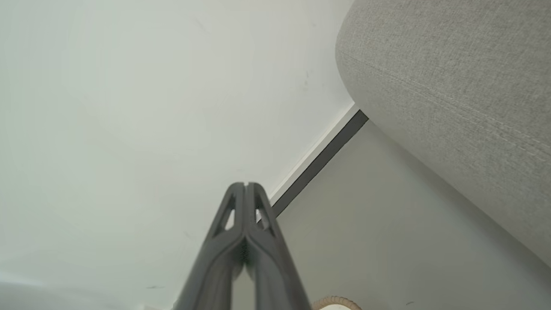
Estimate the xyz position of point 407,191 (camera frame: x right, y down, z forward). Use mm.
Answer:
(268, 75, 619)

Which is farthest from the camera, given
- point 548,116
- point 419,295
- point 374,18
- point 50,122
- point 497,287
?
point 50,122

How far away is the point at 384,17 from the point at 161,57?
0.471 m

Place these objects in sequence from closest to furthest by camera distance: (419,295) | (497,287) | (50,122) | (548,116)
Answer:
(548,116) → (497,287) → (419,295) → (50,122)

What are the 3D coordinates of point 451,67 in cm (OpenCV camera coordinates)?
(13.9, -6.9, 24.7)

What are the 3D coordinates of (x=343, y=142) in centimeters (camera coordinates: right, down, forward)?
(18.4, -3.5, 83.3)

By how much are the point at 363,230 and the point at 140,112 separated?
57.8 cm

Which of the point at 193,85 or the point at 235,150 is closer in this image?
the point at 193,85

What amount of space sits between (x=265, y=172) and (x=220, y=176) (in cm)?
12.6

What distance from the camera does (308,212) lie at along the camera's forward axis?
82.2 centimetres

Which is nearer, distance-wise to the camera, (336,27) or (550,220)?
(550,220)

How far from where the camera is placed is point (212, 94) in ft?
2.274

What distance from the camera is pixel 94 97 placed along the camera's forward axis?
2.079 feet

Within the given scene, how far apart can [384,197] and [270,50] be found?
0.412m

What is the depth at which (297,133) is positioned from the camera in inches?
31.31

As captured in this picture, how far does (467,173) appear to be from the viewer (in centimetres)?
25.7

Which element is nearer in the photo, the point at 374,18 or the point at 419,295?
the point at 374,18

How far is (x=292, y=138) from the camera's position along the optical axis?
0.799 metres

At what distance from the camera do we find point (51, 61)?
22.82 inches

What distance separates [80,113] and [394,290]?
75.7cm

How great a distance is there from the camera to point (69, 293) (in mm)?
903

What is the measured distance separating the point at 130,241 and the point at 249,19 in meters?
0.710

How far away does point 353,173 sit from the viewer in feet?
2.505
